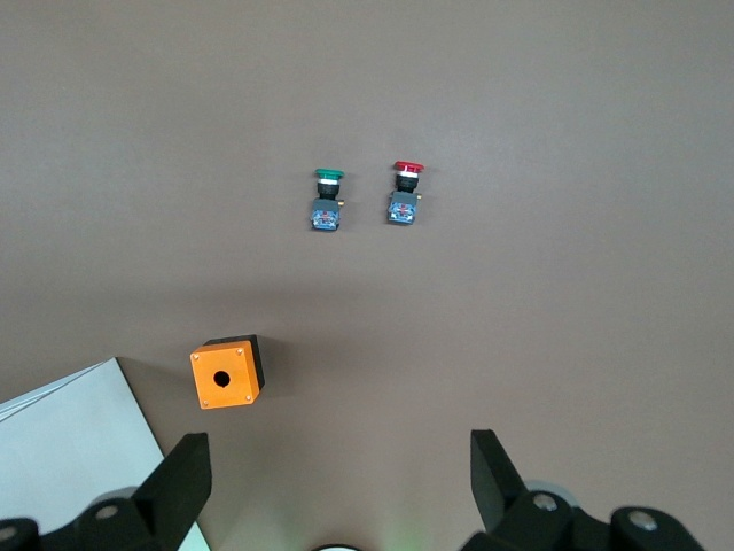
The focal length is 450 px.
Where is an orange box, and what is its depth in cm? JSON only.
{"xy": [225, 364], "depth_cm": 57.6}
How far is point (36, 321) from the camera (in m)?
0.64
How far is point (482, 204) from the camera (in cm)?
59.8
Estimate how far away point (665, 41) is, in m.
0.56
